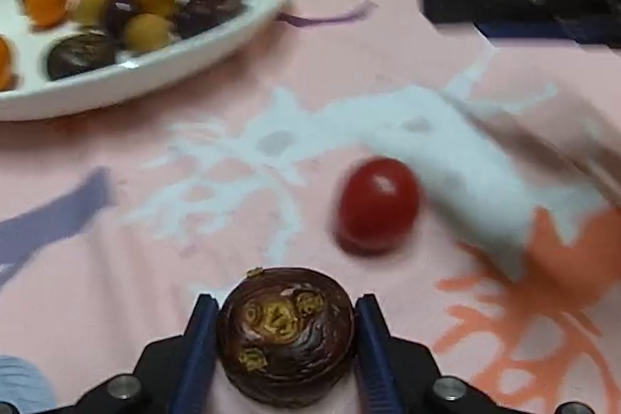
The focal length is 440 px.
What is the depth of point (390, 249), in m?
0.151
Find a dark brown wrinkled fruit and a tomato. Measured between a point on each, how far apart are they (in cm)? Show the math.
Dark brown wrinkled fruit: at (286, 325), depth ≈ 11.1 cm
Tomato: at (377, 212), depth ≈ 14.1 cm
Offset in the image plane ≈ 4.1 cm
Depth offset = 14.1 - 11.1 = 3.0 cm
Straight-line distance = sqrt(offset in the image plane^2 + depth offset^2) = sqrt(4.1^2 + 3.0^2) = 5.1 cm
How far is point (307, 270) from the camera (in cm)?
12.5
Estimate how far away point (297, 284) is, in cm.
12.0
